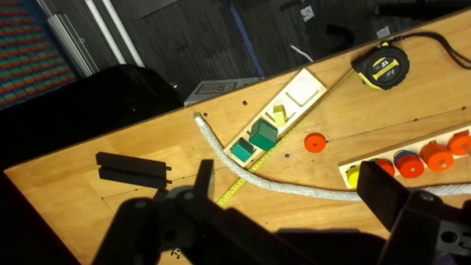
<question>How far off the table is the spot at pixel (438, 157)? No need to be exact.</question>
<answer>4 cm</answer>
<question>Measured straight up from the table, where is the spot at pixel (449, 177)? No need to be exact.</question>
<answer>0 cm</answer>
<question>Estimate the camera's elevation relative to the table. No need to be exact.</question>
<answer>45 cm</answer>
